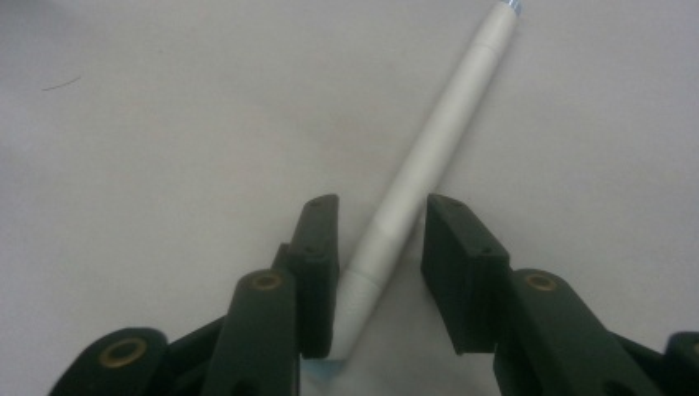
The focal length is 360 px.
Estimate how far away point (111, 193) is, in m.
0.122
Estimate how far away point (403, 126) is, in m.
0.129
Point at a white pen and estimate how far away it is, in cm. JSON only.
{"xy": [368, 273], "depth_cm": 10.9}
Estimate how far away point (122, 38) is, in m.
0.146
